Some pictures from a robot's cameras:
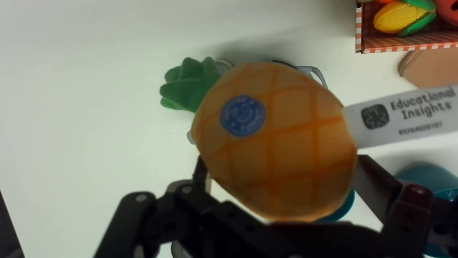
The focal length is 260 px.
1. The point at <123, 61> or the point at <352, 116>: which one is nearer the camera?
In this photo, of the point at <123, 61> and the point at <352, 116>, the one closer to the camera is the point at <352, 116>.
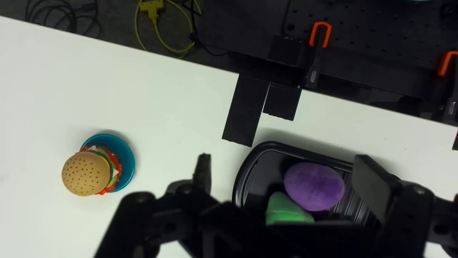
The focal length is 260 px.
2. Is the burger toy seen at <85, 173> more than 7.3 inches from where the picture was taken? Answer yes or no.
Yes
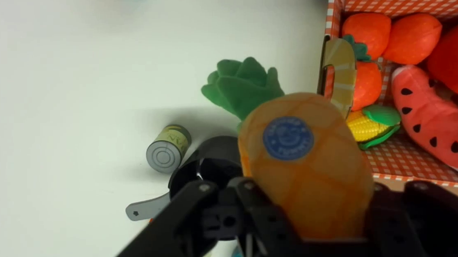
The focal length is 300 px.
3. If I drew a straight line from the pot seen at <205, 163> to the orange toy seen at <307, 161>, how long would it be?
The vector from the pot seen at <205, 163> to the orange toy seen at <307, 161> has a length of 9.2 inches.
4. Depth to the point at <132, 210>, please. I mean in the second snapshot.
The point at <132, 210> lies at roughly 4.0 inches from the camera.
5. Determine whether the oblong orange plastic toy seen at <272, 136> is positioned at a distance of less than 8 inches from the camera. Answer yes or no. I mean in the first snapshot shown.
Yes
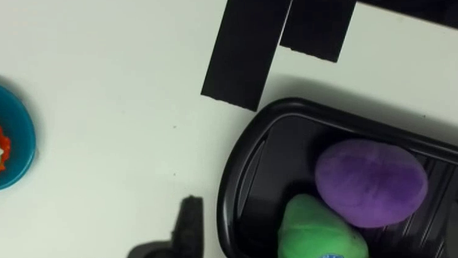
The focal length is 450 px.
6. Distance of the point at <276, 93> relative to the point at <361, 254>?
The point at <276, 93> lies at a distance from the point at <361, 254> of about 5.9 inches.
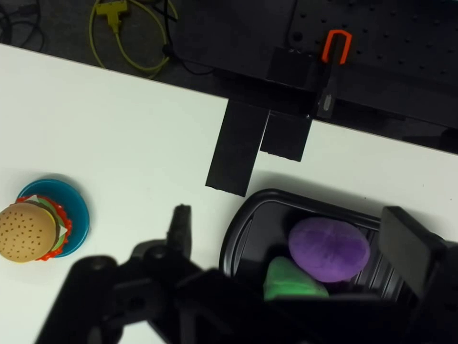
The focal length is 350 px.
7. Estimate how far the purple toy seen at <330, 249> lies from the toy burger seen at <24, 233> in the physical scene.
The estimated distance from the purple toy seen at <330, 249> to the toy burger seen at <24, 233> is 13.0 inches.
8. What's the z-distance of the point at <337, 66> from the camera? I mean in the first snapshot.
As far as I can tell, the point at <337, 66> is 15.4 inches from the camera.
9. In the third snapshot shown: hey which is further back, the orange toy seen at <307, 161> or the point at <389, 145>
Checking the orange toy seen at <307, 161> against the point at <389, 145>, the farther from the camera turns out to be the point at <389, 145>.
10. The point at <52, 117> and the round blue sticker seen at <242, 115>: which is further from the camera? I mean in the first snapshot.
Between the point at <52, 117> and the round blue sticker seen at <242, 115>, the object deeper in the scene is the point at <52, 117>.
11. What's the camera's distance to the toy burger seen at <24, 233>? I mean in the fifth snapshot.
The estimated depth of the toy burger seen at <24, 233> from the camera is 15.0 inches.
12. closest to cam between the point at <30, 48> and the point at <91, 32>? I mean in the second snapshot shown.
Weighing the point at <30, 48> against the point at <91, 32> for camera distance, the nearer is the point at <30, 48>.
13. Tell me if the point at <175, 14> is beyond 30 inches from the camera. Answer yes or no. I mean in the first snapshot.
No
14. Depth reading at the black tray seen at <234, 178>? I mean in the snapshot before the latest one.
The picture puts the black tray seen at <234, 178> at a depth of 14.7 inches.
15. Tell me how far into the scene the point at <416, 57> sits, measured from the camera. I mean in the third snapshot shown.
The camera sees the point at <416, 57> at a depth of 12.5 inches.
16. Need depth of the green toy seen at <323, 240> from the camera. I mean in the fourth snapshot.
The green toy seen at <323, 240> is at a depth of 13.1 inches.
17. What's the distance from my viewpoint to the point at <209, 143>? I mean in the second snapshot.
Measured from the camera, the point at <209, 143> is 17.1 inches away.
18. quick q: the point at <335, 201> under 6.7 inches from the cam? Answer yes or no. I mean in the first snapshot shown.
Yes
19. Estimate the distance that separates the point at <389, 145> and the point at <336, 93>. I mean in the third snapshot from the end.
As the crow flies, the point at <389, 145> to the point at <336, 93> is 5.3 inches.
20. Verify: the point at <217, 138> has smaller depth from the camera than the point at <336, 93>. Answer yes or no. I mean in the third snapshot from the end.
No
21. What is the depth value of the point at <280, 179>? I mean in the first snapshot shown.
The estimated depth of the point at <280, 179> from the camera is 4.9 inches.
